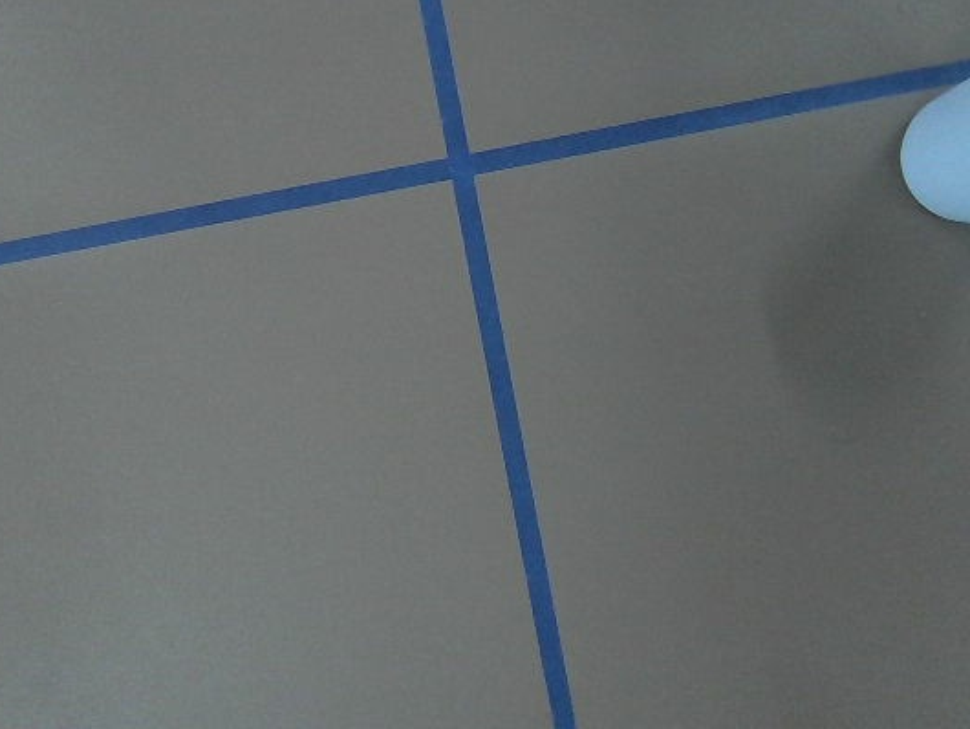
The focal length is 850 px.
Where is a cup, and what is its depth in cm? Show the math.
Location: (941, 160)
Edges: (934, 99), (934, 215)
Span in the image = 215 - 99 = 116 px
Real span ~ 4.9 cm
Depth = focal length * real span / span in the image = 850 * 4.9 / 116 = 35.9 cm
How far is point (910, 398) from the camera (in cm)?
38.4
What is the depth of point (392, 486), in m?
0.393
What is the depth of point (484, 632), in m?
0.392
